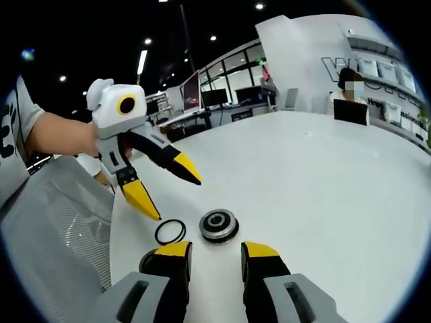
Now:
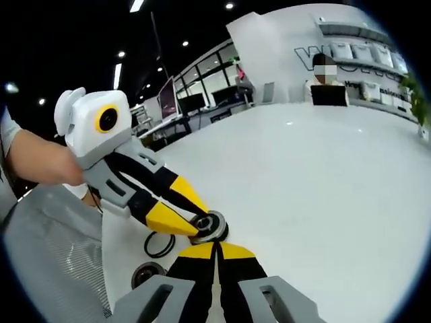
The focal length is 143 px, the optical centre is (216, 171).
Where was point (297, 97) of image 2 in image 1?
[319, 108]
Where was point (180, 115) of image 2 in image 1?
[202, 109]
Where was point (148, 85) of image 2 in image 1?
[172, 74]
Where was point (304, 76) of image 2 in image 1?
[328, 87]
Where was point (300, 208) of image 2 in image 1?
[304, 220]
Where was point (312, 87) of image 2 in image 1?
[335, 100]
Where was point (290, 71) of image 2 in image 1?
[315, 80]
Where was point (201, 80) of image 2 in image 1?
[225, 76]
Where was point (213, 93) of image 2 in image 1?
[236, 91]
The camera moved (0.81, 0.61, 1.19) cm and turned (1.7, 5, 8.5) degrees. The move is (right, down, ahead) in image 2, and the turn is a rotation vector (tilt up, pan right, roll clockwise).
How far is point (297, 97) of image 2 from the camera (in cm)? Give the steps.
In image 1: (319, 108)
Lens distortion: too large to triangulate
Depth ≈ 178.0 cm
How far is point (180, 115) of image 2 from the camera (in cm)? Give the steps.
In image 1: (202, 109)
Lens distortion: too large to triangulate
Depth ≈ 70.7 cm
